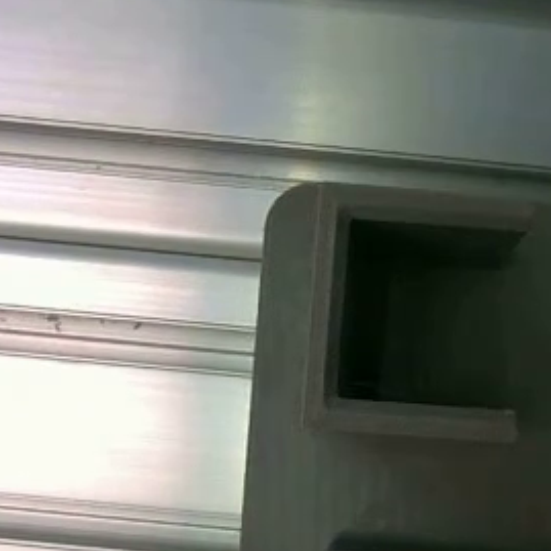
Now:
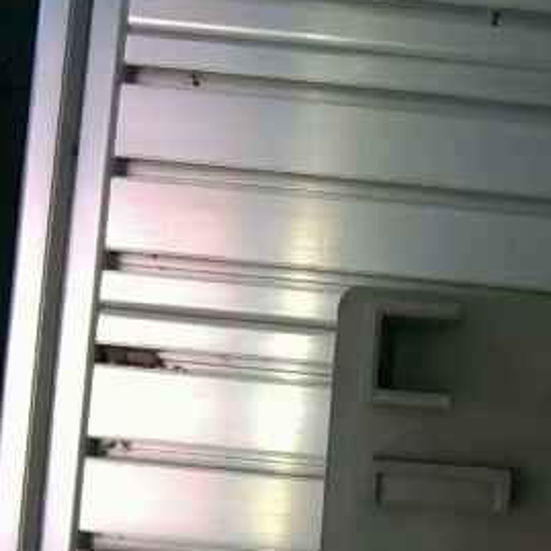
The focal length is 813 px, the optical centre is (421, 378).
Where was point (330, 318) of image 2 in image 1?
[253, 239]
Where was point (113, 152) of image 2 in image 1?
out of view
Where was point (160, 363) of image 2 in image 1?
out of view
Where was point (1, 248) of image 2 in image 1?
out of view
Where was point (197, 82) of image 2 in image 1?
out of view
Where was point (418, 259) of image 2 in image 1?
[437, 126]
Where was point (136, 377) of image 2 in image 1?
out of view
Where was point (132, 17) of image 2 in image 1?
out of view
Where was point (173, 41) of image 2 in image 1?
out of view
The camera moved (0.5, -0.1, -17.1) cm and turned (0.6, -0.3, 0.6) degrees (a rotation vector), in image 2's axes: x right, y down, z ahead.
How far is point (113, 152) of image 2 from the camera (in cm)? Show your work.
In image 1: out of view, so can't triangulate
Estimated depth ≈ 34.3 cm
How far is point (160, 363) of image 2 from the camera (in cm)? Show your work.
In image 1: out of view, so can't triangulate
Estimated depth ≈ 34.4 cm
